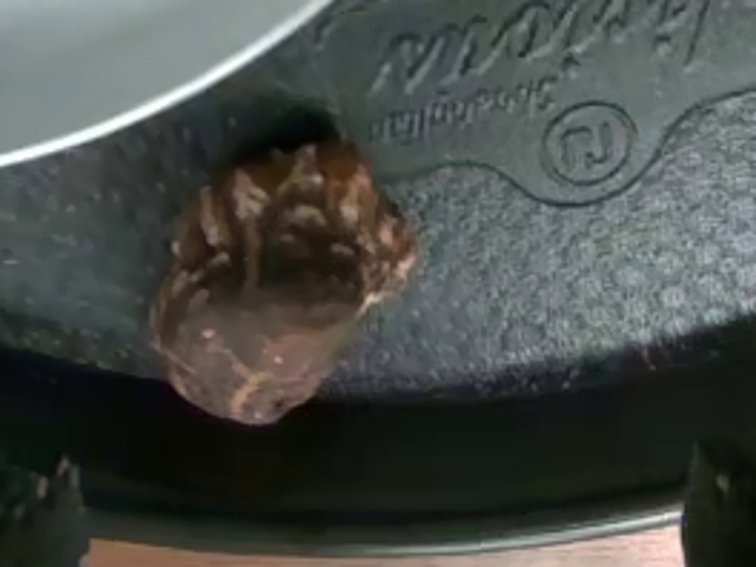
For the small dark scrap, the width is 4.0 centimeters.
